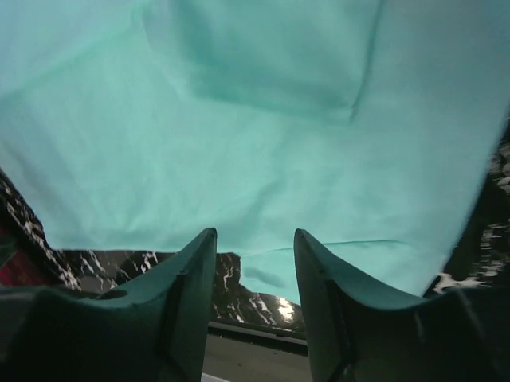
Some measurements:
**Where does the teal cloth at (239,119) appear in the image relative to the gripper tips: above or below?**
above

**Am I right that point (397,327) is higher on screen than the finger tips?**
no

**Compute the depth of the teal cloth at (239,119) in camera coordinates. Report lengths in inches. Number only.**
9.4

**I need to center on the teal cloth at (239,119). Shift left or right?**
left

